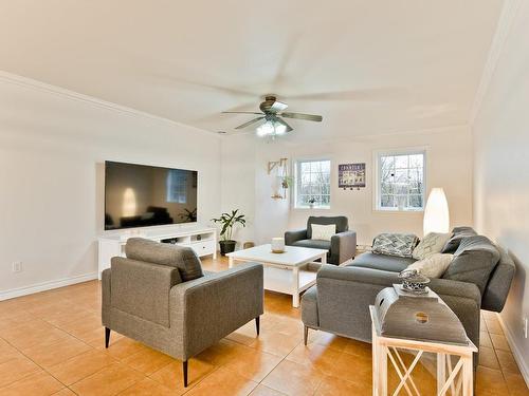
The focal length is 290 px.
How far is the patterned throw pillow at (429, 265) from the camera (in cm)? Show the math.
Edge pixels: (404, 270), (453, 255)
True size ≈ 34.3 cm
Size in pixels = sqrt((453 - 404)^2 + (270 - 255)^2) = 51 px
Distance from the camera = focal length * true size / size in pixels = 290 * 34.3 / 51 = 195.0 cm
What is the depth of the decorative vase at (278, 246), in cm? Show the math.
Edge pixels: (277, 237), (277, 253)
True size ≈ 20.9 cm
Size in pixels = 253 - 237 = 16 px
Distance from the camera = focal length * true size / size in pixels = 290 * 20.9 / 16 = 378.8 cm
